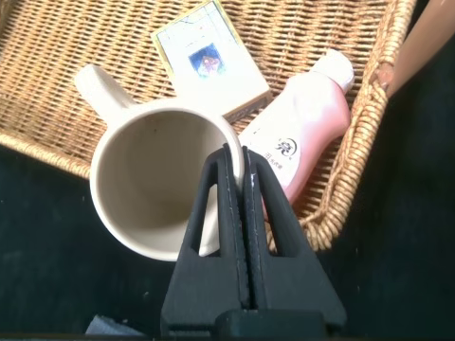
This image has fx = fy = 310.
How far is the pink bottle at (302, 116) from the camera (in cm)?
18.9
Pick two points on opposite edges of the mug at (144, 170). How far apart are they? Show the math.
Real span: about 5.6 cm
Edge pixels: (121, 242), (168, 99)
Span in the image = sqrt((168 - 121)^2 + (242 - 99)^2) = 151 px
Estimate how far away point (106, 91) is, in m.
0.151
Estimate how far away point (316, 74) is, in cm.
18.2
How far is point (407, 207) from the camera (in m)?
0.189
